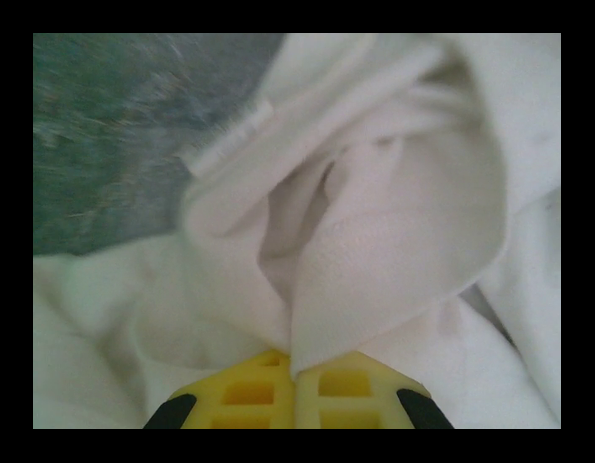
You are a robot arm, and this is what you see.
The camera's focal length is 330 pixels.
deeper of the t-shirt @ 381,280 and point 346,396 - the t-shirt @ 381,280
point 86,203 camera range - 4.6 in
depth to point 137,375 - 4.5 in
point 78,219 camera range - 4.7 in
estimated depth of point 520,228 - 5.2 in
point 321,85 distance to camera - 4.7 in
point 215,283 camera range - 4.2 in
